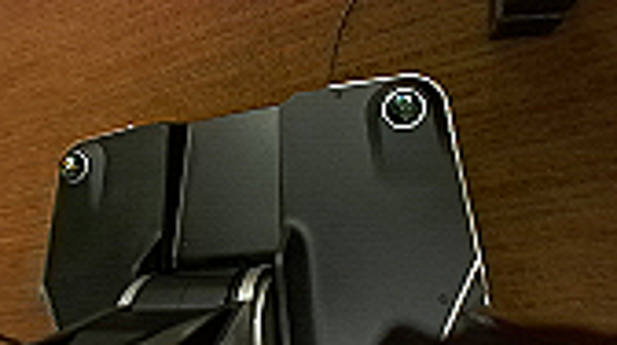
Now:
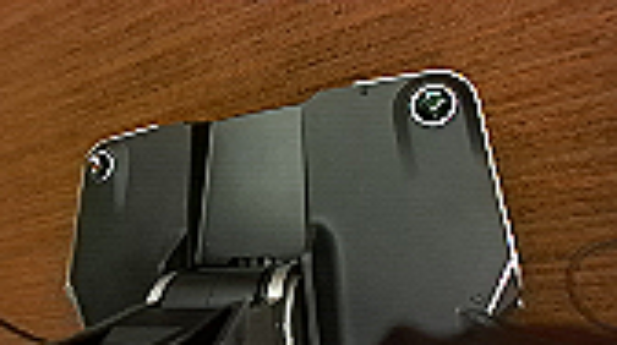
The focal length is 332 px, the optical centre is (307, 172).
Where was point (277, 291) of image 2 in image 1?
[247, 295]
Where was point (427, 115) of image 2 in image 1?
[398, 119]
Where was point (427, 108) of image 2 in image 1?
[399, 111]
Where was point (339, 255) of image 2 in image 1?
[312, 256]
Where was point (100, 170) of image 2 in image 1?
[75, 171]
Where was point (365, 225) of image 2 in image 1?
[337, 227]
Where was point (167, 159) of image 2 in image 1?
[142, 161]
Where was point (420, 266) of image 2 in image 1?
[390, 267]
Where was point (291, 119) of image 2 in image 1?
[269, 120]
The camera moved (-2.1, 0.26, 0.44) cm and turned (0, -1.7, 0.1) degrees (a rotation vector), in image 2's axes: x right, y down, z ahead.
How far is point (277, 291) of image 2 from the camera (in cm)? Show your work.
Match in image 1: (247, 295)
Lens distortion: small
With the camera's turn undone = (247, 295) rotated by (0, 1.7, -0.1) degrees = (257, 294)
Parallax in x = 257 − 277 = -20 px
Pixels from centre = 257 − 307 = -50 px
Depth = (focal length × move right − pixels from centre × move ahead) ÷ parallax = (332 × (-2.1) − (-50) × 0.44) ÷ (-20) = (-697.2 − (-22)) ÷ (-20) = -675.2 ÷ (-20) = 33.8 cm
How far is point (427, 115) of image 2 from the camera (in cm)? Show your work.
Match in image 1: (398, 119)
Lens distortion: small
With the camera's turn undone = (398, 119) rotated by (0, 1.7, -0.1) degrees = (409, 118)
Parallax in x = 409 − 427 = -18 px
Pixels from centre = 409 − 307 = 102 px
Depth = (focal length × move right − pixels from centre × move ahead) ÷ parallax = (332 × (-2.1) − 102 × 0.44) ÷ (-18) = (-697.2 − 44.88) ÷ (-18) = -742.08 ÷ (-18) = 41.2 cm
